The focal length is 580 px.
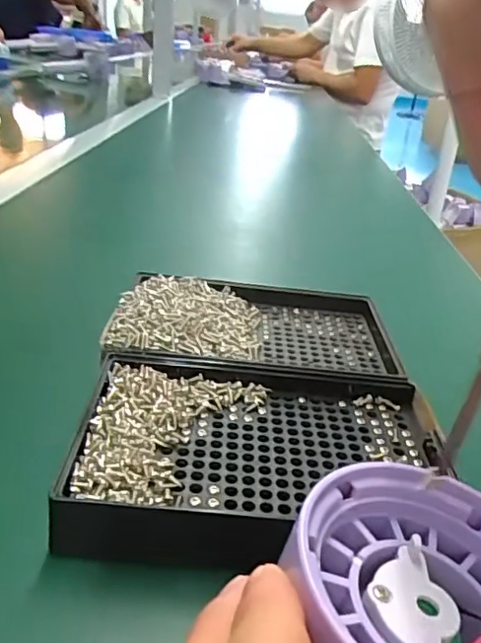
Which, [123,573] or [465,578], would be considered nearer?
[465,578]

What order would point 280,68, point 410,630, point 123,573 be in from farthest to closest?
point 280,68
point 123,573
point 410,630

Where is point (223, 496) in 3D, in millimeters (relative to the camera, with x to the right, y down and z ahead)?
(-6, 59, 195)

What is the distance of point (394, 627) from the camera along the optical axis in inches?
4.55

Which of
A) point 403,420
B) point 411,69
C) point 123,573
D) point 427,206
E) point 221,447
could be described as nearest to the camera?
point 123,573

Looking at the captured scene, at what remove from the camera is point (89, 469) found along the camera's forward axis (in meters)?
0.191

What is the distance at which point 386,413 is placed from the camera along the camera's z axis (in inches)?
9.81

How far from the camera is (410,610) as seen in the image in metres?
0.119

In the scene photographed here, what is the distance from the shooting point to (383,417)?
0.811ft

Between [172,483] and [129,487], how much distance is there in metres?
0.015

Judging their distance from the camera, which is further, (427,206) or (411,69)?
(427,206)

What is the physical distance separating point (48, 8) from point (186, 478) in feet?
9.151

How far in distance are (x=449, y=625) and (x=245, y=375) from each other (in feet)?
0.482

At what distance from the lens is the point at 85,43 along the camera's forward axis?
2.121 meters

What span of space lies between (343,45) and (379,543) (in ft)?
6.764

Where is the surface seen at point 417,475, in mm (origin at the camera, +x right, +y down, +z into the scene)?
(44, 38, 143)

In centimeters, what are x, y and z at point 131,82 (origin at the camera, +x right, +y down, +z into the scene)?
(-45.5, -99.8, 242.0)

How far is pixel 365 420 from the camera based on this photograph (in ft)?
0.799

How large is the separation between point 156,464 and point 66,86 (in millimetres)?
1489

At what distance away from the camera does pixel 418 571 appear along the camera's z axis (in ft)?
0.423

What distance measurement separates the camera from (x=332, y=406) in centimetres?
25.0

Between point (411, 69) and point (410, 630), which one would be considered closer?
point (410, 630)
